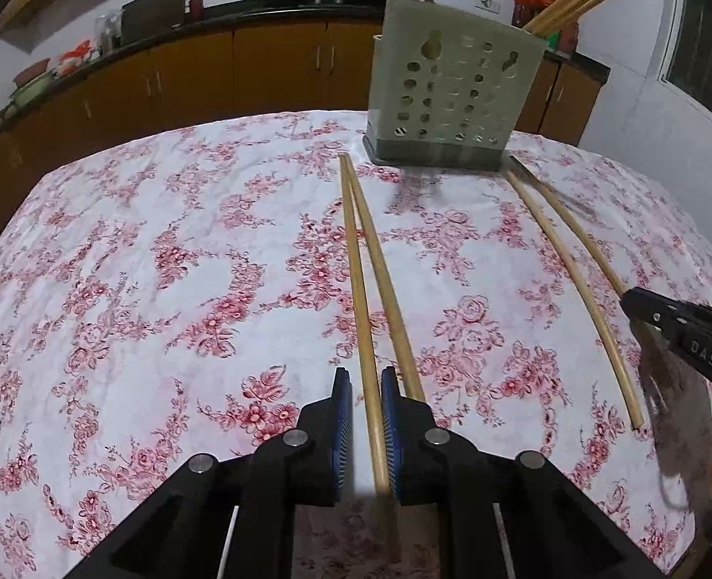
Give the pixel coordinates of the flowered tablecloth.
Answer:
(x=139, y=275)
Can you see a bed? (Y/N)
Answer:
N
